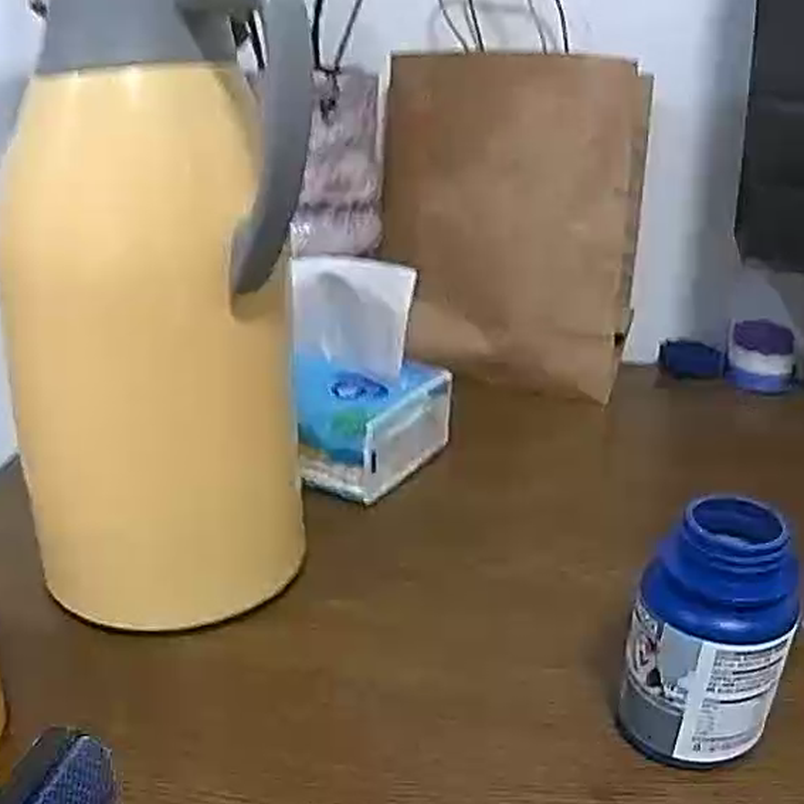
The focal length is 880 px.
Prompt: Work out how far the yellow jug is from the camera's viewpoint. Round it.
Response: 12 inches

Prompt: Which is farther from the spot the photo was taken from, the blue capless bottle or the tissue box?
Response: The tissue box

Prompt: What length does the blue capless bottle have? Round it.
Response: 4 inches

